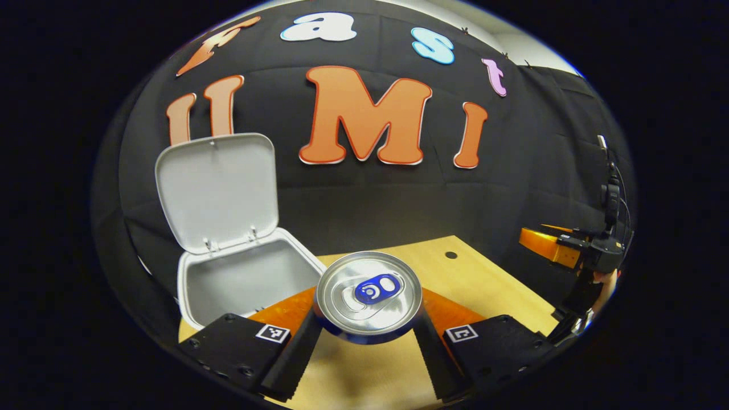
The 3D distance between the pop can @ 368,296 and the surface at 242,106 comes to 20.4 inches.
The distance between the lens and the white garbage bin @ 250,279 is 12.7 inches.
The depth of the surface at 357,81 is 14.4 inches.
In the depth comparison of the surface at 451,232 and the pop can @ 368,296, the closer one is the pop can @ 368,296.
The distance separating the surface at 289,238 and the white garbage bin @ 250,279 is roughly 6.2 inches.
